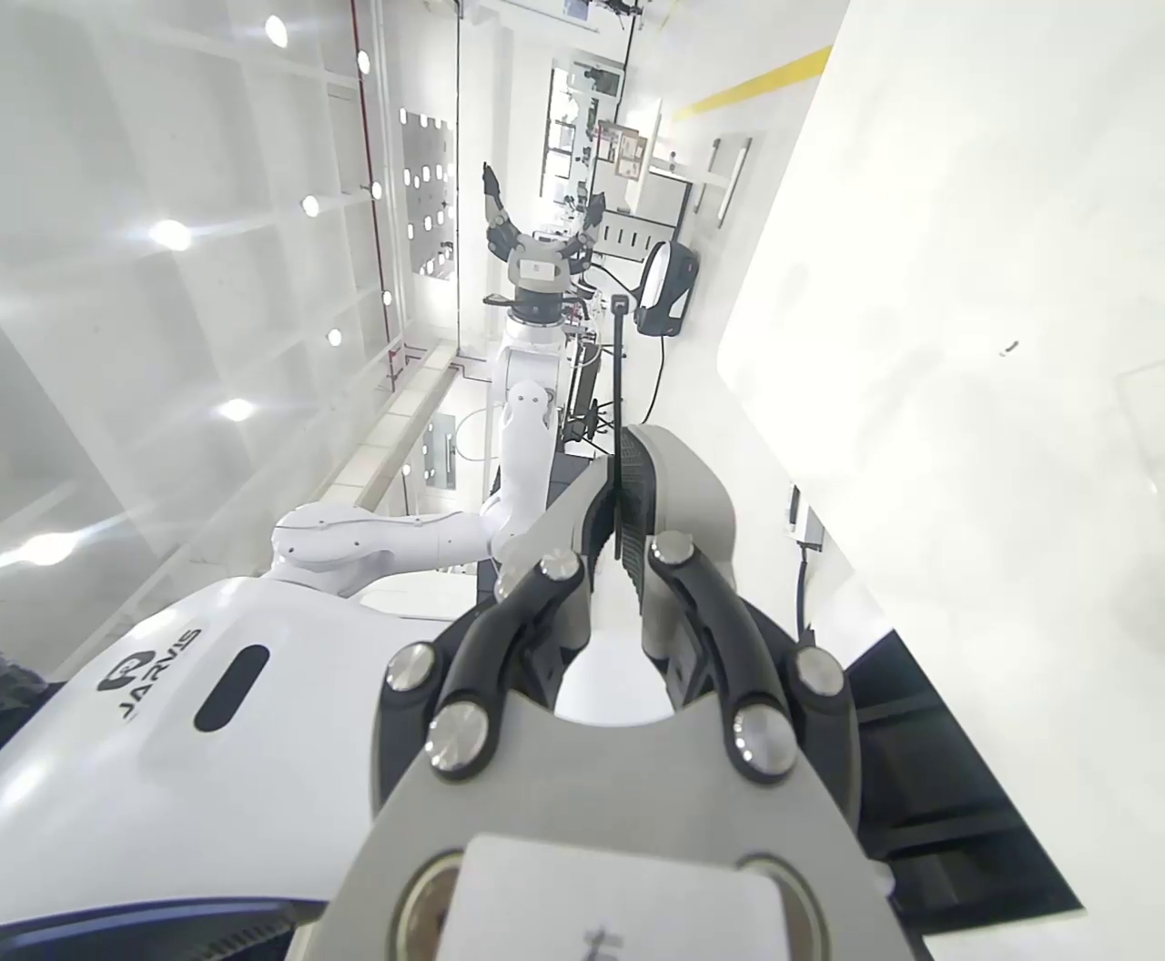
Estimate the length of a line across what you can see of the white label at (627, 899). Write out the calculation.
Actual size ≈ 3.6 cm
Edge pixels: (453, 899), (783, 899)
Apparent size = 783 - 453 = 330 px
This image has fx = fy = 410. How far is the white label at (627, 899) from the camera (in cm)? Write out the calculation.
Depth = focal length · actual size / apparent size = 410 · 3.6 / 330 = 4.5 cm
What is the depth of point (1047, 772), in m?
0.22
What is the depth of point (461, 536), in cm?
64.1
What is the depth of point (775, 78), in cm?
214.6
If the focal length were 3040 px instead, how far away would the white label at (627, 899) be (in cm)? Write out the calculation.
Depth = focal length · actual size / apparent size = 3040 · 3.6 / 330 = 33.2 cm
